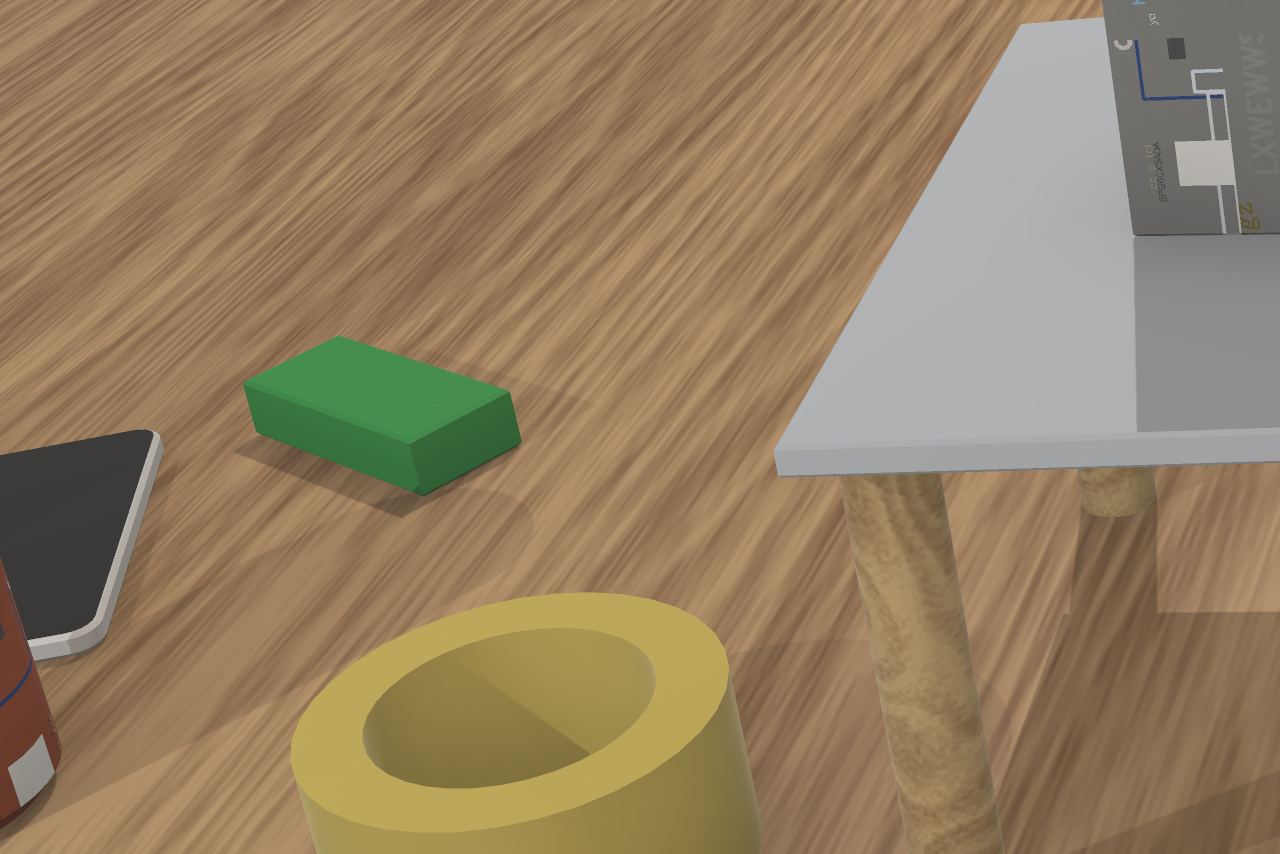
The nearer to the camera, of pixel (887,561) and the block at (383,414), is pixel (887,561).
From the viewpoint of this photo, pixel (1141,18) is 656mm away.
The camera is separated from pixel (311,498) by 986mm.
